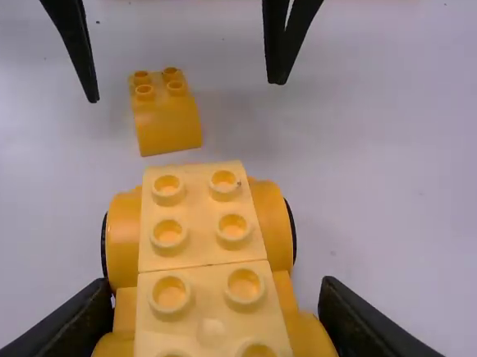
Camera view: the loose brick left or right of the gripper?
left
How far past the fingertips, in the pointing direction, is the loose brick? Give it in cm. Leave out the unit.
8.4
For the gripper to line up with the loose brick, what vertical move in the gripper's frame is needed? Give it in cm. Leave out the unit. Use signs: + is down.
-2.7
